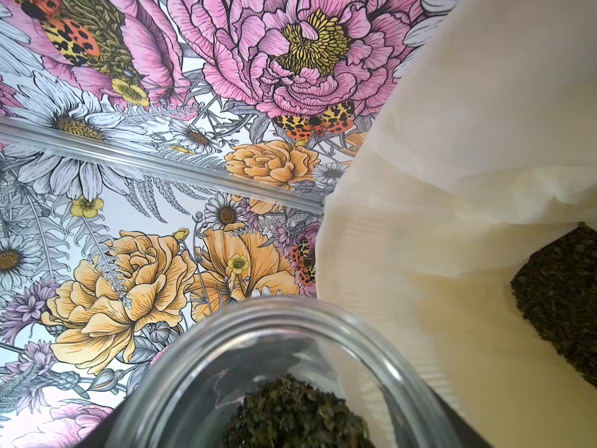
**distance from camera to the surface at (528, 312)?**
0.305 m or so.

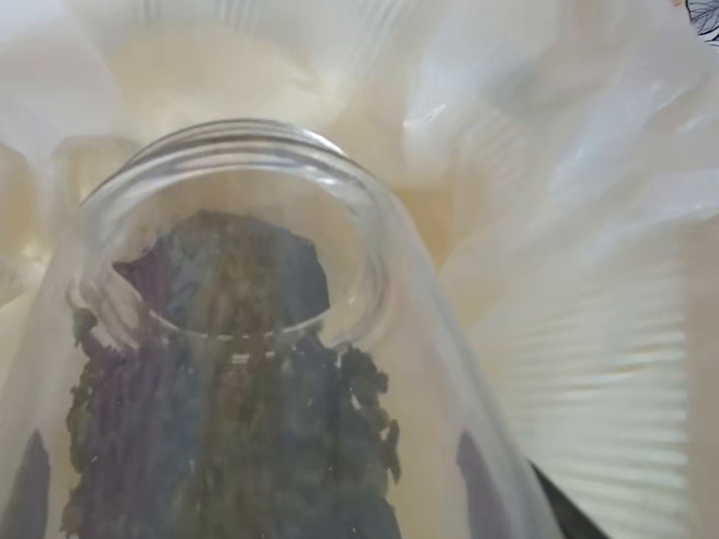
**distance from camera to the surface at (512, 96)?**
0.217 m or so.

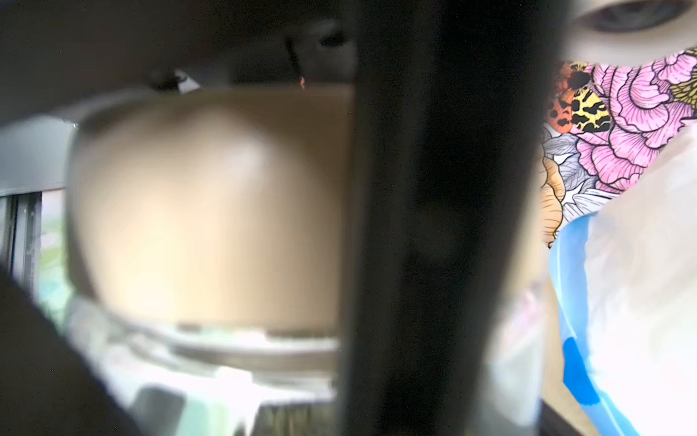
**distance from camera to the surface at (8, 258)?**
0.311 m or so.

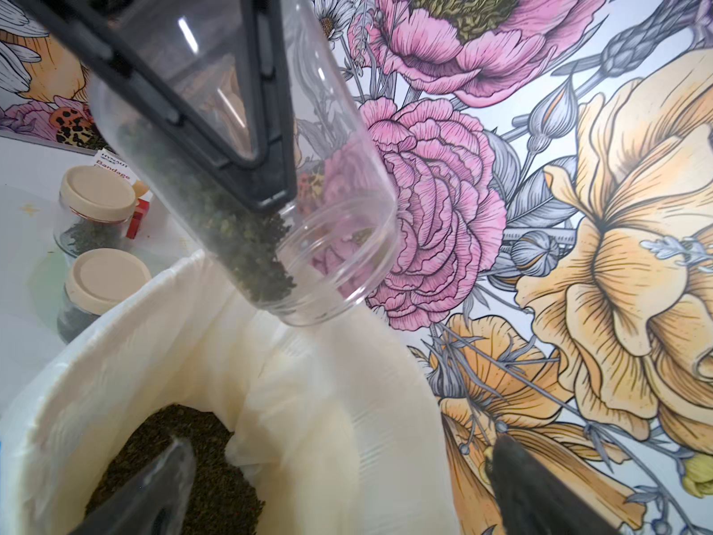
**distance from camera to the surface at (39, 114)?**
0.514 m or so.

